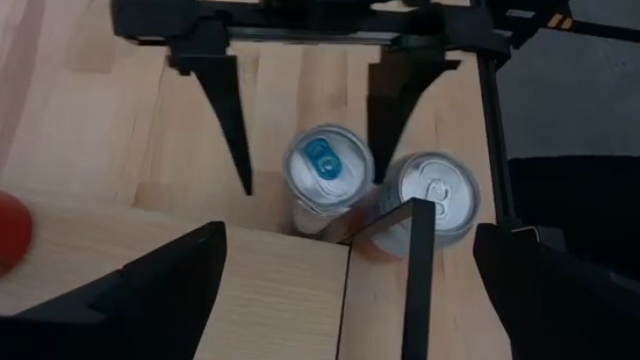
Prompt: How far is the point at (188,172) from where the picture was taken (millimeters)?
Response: Around 337mm.

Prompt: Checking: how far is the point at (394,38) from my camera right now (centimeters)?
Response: Around 20.4cm.

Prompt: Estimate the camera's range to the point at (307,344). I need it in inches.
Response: About 10.5in.

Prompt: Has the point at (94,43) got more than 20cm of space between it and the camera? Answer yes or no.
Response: Yes.

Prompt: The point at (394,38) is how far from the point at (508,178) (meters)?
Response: Somewhere around 0.244m.

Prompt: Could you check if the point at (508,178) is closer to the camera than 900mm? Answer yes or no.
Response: Yes.

